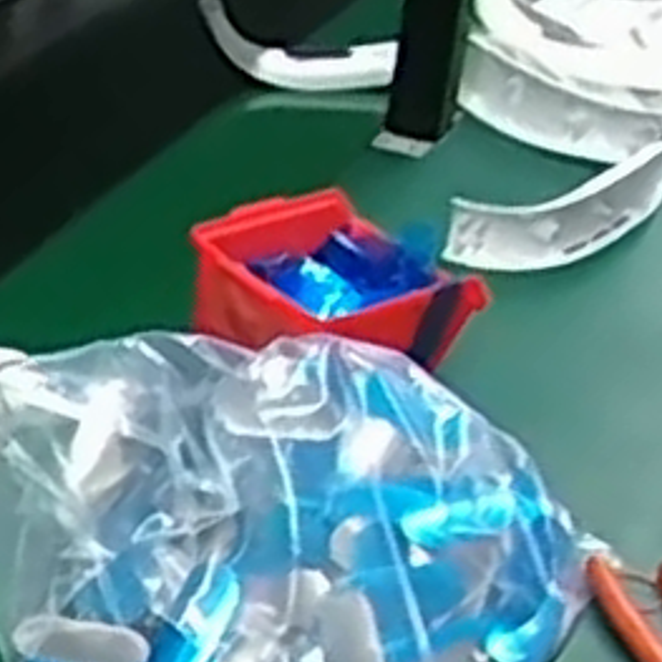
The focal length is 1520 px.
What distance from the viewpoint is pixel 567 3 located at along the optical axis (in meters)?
1.306

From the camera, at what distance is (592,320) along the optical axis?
0.952 meters

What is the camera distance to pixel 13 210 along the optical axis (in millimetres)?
1691

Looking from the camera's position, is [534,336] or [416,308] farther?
[534,336]

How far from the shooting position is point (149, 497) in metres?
0.633

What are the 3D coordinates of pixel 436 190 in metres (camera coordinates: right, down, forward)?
(0.082, -0.110, 1.240)

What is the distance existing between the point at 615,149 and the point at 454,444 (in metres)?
0.546

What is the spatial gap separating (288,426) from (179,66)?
838 mm

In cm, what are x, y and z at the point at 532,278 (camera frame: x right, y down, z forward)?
(12.7, -3.2, 99.5)

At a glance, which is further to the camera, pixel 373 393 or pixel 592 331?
pixel 592 331

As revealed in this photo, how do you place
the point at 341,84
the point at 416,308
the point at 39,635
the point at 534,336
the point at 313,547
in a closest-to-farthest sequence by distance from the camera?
the point at 39,635 < the point at 313,547 < the point at 416,308 < the point at 534,336 < the point at 341,84

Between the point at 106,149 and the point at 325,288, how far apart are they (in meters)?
0.724

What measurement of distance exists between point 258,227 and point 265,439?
287 mm

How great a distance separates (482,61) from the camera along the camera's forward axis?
1.199 meters

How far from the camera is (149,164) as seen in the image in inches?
60.86

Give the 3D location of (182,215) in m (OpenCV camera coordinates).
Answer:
(-0.153, -0.118, 1.572)

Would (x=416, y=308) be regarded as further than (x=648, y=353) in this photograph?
No

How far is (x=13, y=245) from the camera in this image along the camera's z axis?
5.660ft

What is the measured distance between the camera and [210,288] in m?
0.863

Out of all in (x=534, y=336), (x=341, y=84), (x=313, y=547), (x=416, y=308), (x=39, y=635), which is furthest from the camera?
(x=341, y=84)

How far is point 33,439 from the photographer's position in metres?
0.660

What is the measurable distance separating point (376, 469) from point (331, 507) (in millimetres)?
31

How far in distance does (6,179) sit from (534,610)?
1.148 m
